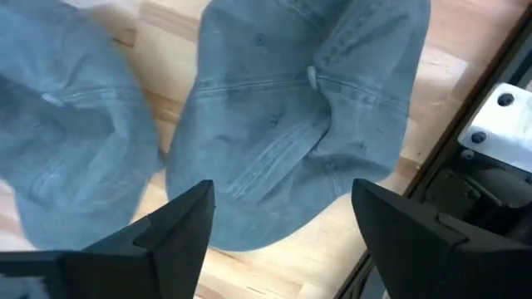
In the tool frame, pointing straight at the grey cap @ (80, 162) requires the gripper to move down.
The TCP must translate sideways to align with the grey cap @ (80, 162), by 18.5 cm left.
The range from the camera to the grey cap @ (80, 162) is 25.2 cm.
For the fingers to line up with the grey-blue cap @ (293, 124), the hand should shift 1.2 cm right.
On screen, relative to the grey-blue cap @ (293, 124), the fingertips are lower.
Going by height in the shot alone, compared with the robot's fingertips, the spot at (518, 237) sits lower.
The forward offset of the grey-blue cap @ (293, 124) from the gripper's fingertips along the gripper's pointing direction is 11.5 cm.
